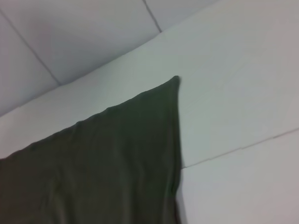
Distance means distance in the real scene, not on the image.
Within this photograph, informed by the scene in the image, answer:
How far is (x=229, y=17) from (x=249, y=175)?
0.48 meters

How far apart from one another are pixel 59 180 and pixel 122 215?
0.667 ft

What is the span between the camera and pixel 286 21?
554mm

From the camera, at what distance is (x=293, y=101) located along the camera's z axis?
0.38m

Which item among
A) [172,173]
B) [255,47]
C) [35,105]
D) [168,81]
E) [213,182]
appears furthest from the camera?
[35,105]

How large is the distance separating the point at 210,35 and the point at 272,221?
19.54 inches

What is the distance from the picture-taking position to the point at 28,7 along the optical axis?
0.88 metres

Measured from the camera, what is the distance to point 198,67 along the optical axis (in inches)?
23.44

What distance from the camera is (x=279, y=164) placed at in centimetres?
32.1

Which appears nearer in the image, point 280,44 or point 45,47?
point 280,44

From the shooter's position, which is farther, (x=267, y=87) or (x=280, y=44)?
(x=280, y=44)

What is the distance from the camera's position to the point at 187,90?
0.55 metres

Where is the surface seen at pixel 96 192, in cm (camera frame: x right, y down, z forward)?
(-7.9, 11.9, 44.8)

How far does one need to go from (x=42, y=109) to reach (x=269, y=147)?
2.454 feet

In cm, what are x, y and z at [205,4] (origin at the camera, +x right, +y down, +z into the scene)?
(15.4, -29.7, 83.2)

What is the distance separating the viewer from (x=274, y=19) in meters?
0.58

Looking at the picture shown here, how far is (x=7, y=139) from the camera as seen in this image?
2.851 ft
